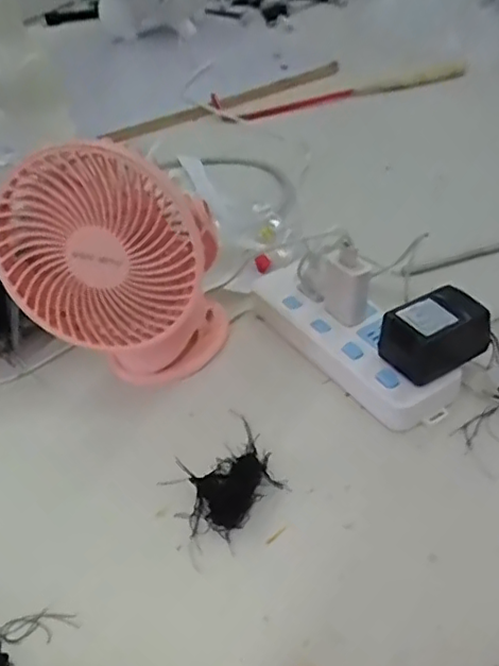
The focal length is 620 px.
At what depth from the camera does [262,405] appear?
504 mm

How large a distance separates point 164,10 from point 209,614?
1110mm

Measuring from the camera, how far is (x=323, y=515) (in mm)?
414

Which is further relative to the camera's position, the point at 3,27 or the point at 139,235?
the point at 3,27

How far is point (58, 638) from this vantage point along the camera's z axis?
36.6 centimetres

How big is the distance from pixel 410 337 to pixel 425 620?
0.202m

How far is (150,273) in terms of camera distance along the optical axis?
0.459 m

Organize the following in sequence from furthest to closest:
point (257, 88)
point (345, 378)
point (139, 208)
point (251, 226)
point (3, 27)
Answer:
point (257, 88) > point (3, 27) > point (251, 226) > point (345, 378) > point (139, 208)

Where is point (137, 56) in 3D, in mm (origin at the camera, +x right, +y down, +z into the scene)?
(-181, -448, 1185)

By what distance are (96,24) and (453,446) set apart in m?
1.102

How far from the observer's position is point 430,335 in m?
0.449

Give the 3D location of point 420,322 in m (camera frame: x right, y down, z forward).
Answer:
(0.126, -0.006, 0.453)

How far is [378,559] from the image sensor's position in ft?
1.259

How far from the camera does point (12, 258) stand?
47.0 cm

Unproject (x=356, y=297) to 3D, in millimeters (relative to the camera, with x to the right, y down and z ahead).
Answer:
(88, -25, 515)

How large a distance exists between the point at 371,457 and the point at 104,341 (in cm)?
21.7

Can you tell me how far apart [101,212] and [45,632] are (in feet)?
0.899

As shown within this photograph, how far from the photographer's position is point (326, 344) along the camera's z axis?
51.2 centimetres

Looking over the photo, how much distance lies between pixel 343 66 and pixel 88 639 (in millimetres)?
961

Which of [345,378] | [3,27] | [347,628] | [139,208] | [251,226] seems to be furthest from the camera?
[3,27]

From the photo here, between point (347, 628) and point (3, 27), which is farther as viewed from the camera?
point (3, 27)

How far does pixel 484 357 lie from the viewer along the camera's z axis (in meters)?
0.506
